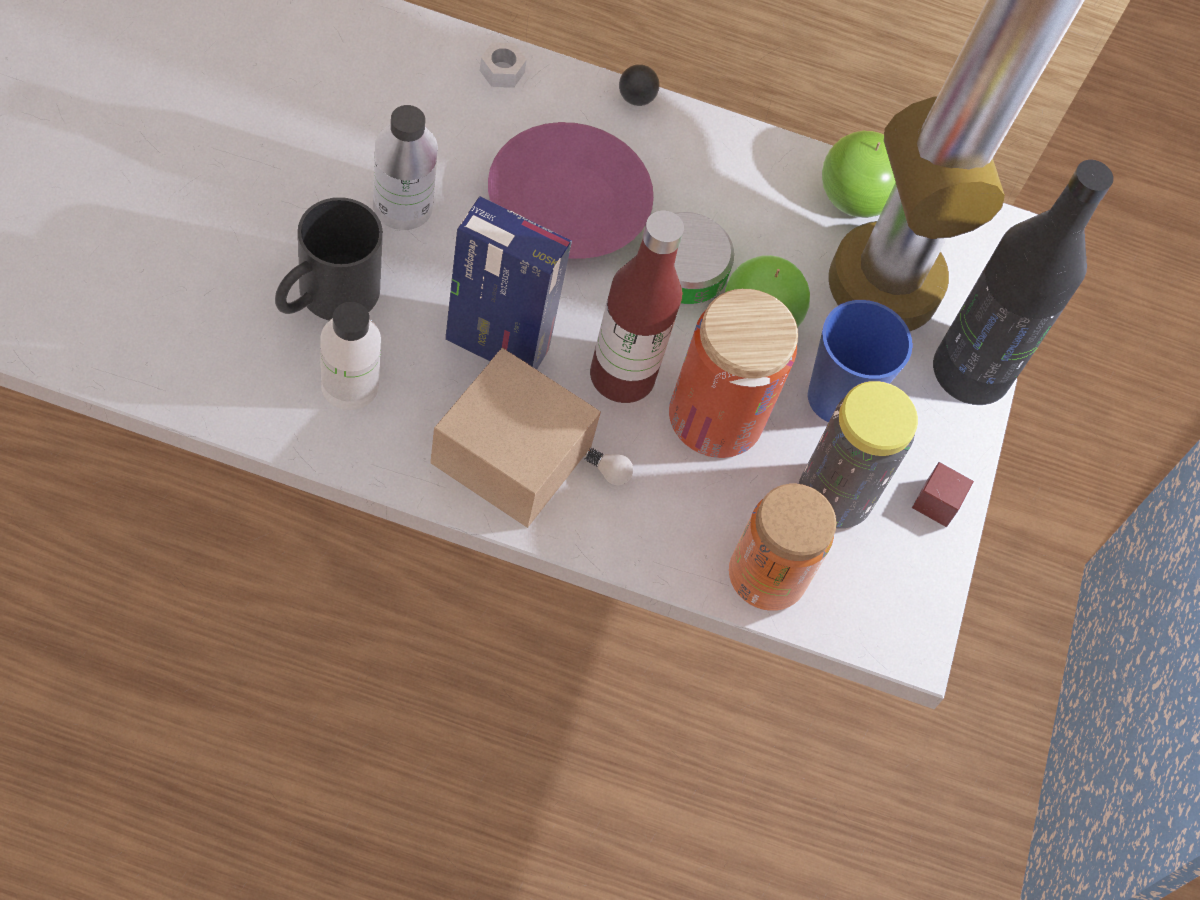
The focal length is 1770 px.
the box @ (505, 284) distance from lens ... 1.46 metres
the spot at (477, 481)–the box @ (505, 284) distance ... 0.17 metres
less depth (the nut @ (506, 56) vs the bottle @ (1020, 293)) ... the bottle
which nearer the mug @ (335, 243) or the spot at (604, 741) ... the mug @ (335, 243)
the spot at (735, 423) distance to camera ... 1.50 metres
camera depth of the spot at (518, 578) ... 2.18 metres
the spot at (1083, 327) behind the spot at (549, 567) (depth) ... 0.97 metres
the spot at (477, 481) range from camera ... 1.49 metres
